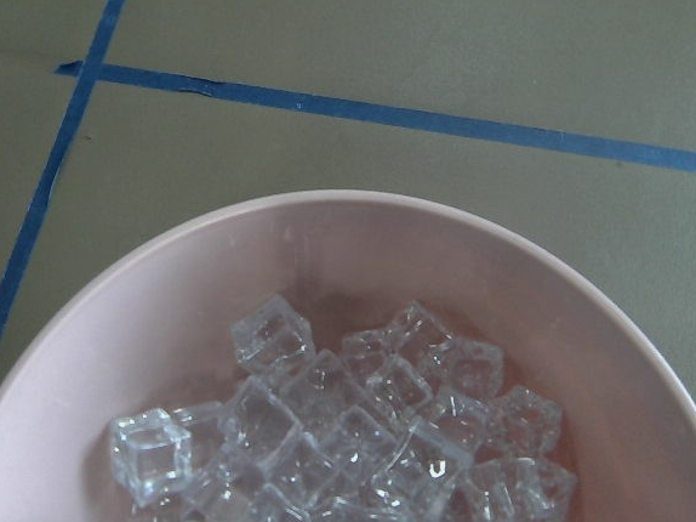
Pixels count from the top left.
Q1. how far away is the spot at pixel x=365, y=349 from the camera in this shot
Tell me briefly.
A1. In this image, the depth of the spot at pixel x=365, y=349 is roughly 0.208 meters.

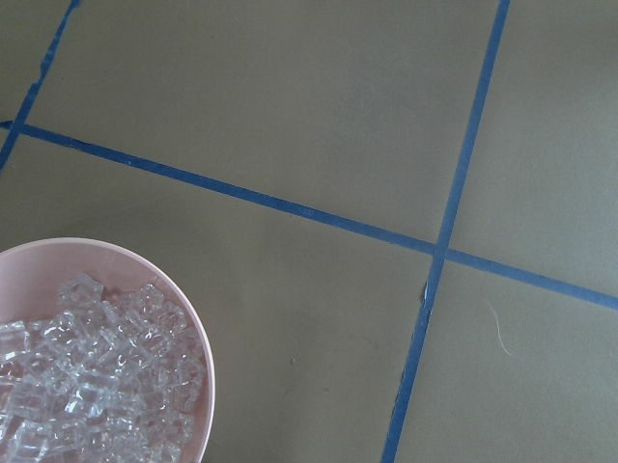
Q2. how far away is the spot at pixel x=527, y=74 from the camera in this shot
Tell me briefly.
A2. In this image, the depth of the spot at pixel x=527, y=74 is roughly 0.419 meters.

